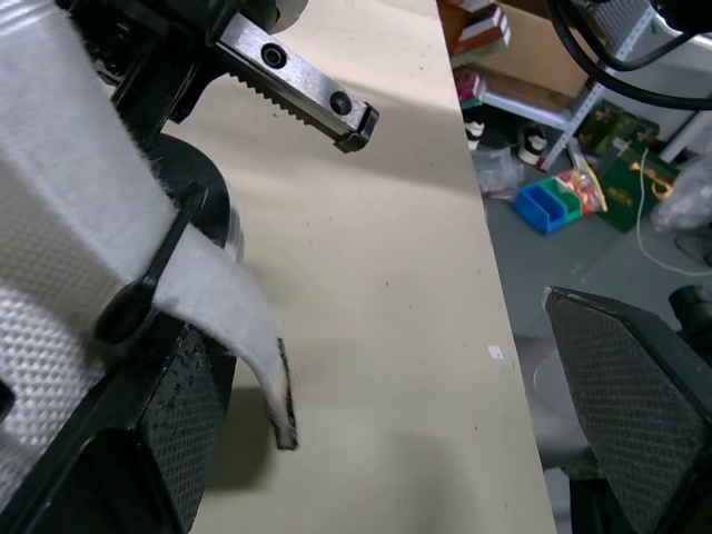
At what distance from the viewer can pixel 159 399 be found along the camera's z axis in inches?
2.38

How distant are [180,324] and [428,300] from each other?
0.374ft

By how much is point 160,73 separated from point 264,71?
0.022 meters

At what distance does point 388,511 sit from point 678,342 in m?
0.084

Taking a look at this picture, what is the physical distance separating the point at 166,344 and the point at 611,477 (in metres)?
0.078

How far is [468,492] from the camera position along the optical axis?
0.127 meters

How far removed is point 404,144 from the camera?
230 millimetres

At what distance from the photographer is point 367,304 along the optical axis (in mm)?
159

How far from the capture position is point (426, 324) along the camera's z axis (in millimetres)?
161

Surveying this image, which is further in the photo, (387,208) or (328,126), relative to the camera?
(387,208)

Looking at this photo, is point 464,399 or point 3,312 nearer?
point 3,312

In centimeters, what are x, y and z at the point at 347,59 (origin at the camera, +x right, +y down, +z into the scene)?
(-0.6, -12.7, 26.9)

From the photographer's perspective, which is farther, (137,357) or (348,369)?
(348,369)

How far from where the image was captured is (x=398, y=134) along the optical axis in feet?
0.766

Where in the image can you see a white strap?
(211,290)

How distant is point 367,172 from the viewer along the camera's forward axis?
206 millimetres

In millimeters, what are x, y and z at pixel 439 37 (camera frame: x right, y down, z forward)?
(64, -178, 338)

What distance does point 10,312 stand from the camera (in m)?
0.055
